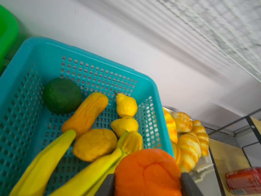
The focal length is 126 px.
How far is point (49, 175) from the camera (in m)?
0.168
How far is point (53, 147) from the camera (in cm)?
18.0
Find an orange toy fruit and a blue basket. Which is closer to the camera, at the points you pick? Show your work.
Orange toy fruit: at (148, 184), depth ≈ 7.1 cm
Blue basket: at (88, 55), depth ≈ 25.8 cm
Depths: 7.1 < 25.8
Answer: orange toy fruit
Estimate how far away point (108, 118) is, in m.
0.324
